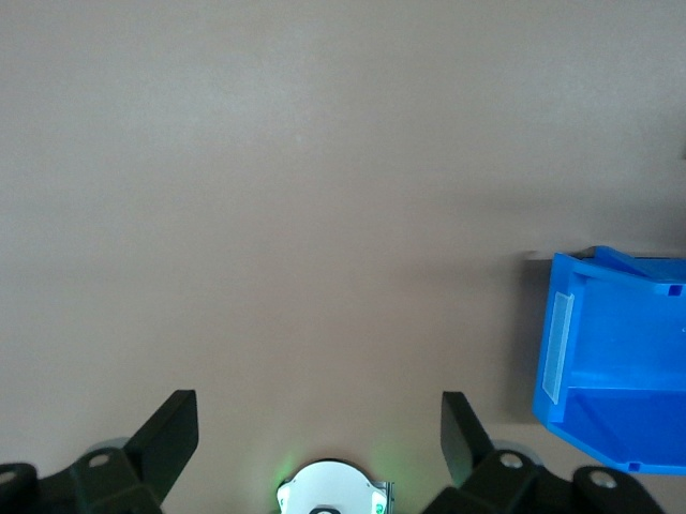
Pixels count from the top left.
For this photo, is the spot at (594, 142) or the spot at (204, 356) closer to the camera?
That's the spot at (594, 142).
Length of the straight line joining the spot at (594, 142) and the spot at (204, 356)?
The distance is about 63.8 cm.
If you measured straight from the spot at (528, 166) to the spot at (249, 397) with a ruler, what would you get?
About 54.5 cm apart.
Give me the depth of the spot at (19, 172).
60.4 cm.
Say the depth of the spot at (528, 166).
Looks like 54.2 cm.
